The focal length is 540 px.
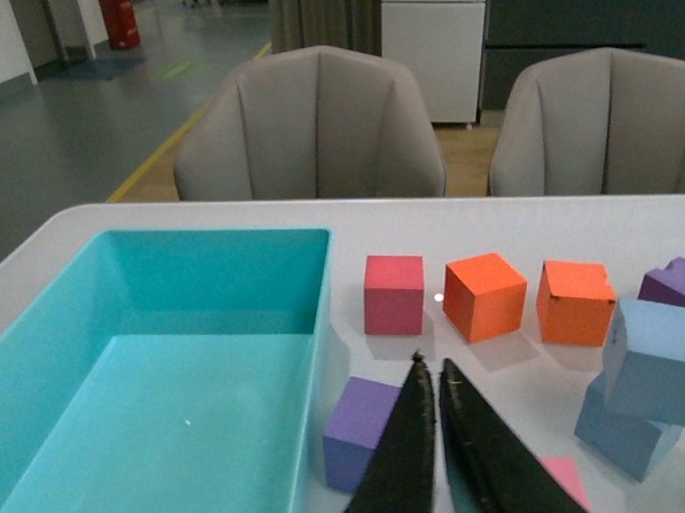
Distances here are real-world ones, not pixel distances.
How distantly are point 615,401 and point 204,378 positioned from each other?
1.150 ft

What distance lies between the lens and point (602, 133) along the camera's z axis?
38.57 inches

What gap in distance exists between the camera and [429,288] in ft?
2.012

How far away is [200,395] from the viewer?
0.491 metres

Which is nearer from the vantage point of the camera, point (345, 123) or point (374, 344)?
point (374, 344)

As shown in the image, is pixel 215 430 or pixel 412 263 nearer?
pixel 215 430

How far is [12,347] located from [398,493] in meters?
0.432

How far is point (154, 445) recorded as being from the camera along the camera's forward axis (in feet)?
1.466

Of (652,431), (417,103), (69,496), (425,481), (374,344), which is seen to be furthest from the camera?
(417,103)

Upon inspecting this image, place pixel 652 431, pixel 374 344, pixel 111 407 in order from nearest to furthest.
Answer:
1. pixel 652 431
2. pixel 111 407
3. pixel 374 344

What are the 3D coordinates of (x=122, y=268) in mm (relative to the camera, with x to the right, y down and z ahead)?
(-226, 12, 564)

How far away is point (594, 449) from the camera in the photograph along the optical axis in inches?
16.52

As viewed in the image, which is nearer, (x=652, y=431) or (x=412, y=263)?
(x=652, y=431)

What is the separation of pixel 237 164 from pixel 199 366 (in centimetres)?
54.7

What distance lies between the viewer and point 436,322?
565 mm

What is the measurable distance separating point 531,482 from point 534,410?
430mm

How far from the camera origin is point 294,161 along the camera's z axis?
1.019 meters

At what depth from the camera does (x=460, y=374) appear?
3.67 inches

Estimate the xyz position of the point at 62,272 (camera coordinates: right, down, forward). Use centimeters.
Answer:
(-24.5, 1.4, 48.0)

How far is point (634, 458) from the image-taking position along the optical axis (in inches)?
15.23

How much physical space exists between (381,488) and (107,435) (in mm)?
453

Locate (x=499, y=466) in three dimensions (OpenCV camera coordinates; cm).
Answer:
(2.1, 2.8, 7.0)

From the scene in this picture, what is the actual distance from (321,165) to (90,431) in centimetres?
66.7
